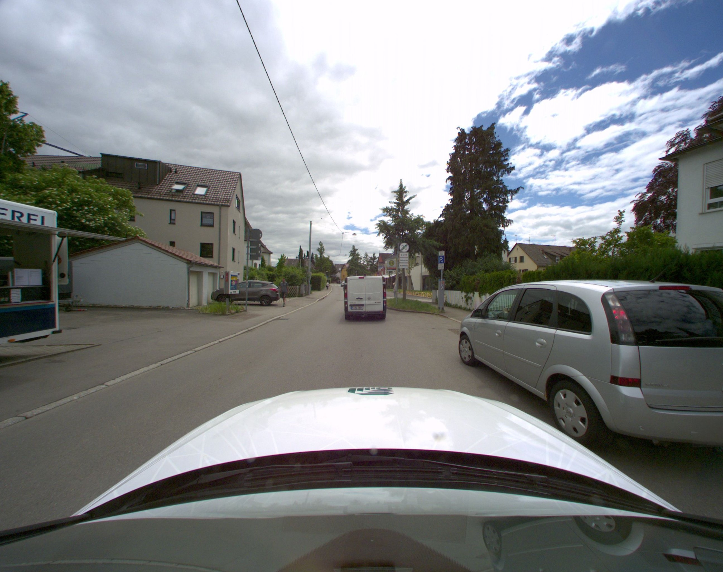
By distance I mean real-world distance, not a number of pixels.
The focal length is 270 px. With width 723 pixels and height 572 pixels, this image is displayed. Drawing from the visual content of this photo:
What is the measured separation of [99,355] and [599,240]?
14.4 meters

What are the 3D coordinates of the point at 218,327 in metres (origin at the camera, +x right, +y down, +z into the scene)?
(-5.05, 1.46, 9.24)

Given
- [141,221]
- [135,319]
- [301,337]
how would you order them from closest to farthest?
[301,337], [135,319], [141,221]

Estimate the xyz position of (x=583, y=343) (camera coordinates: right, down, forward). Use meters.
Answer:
(2.02, 0.54, 2.53)

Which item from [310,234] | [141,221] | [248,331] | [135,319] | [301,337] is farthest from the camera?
[310,234]

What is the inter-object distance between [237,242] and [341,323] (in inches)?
942

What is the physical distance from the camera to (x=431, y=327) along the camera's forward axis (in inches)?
378

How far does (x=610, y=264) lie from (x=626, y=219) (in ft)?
10.0

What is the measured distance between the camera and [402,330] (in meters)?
8.98

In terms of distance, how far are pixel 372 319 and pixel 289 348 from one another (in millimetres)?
5676

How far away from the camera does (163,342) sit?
6.88 m

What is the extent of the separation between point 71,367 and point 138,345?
1692 millimetres

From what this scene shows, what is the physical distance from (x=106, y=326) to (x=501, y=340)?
11526 millimetres

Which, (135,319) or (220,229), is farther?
(220,229)

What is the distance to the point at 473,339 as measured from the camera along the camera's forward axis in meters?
4.94

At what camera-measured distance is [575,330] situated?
2.71 m

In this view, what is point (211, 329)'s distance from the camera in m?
9.02

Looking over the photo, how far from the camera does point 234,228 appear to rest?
92.4 feet

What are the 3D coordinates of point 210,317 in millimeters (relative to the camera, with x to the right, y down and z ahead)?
(-6579, 1363, 11429)

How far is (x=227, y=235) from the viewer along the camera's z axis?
2489cm

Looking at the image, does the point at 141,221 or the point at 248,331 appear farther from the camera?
the point at 141,221

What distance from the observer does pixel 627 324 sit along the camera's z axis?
2334 millimetres

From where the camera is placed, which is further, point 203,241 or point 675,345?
point 203,241
